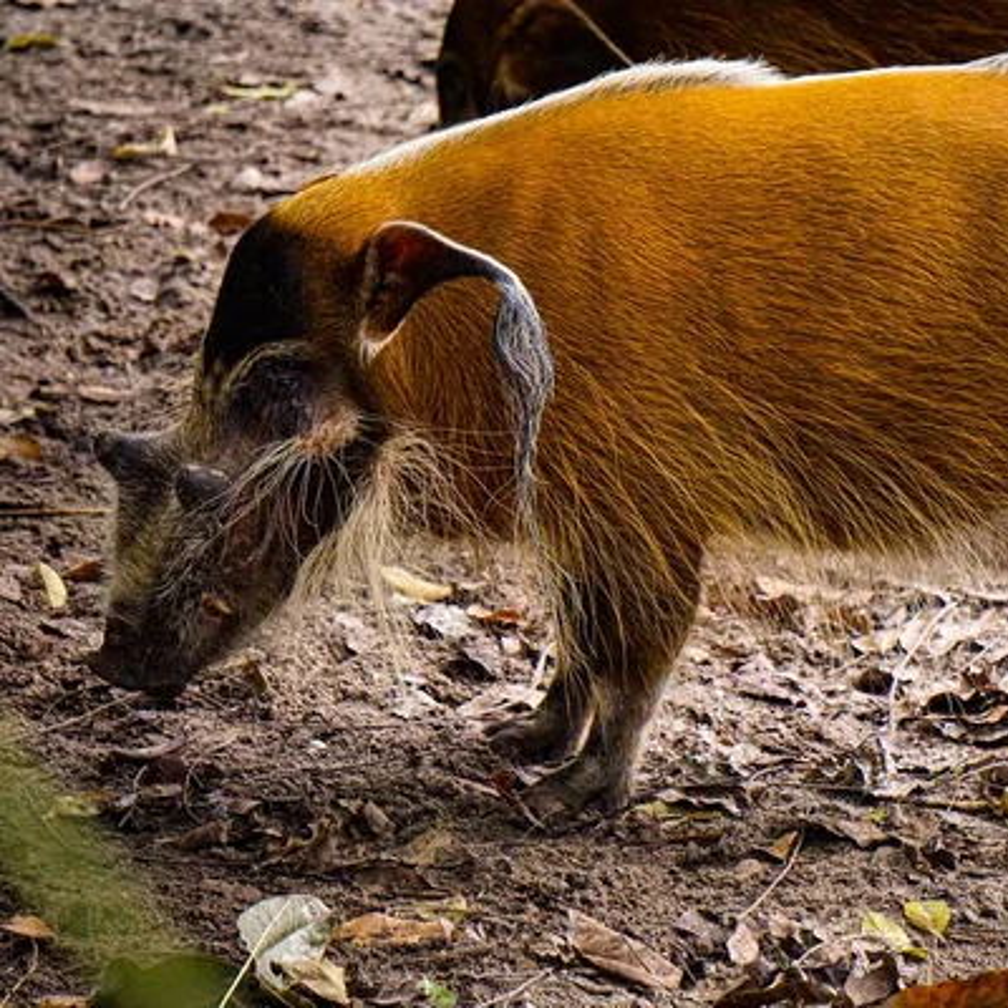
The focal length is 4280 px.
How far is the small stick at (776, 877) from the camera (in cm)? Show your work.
Opposite edges: (801, 831), (740, 922)
True span ≈ 17.6 cm
Span in the image = sqrt((801 - 740)^2 + (922 - 831)^2) = 110 px
Distance = focal length * true span / span in the image = 4280 * 17.6 / 110 = 684.8 cm
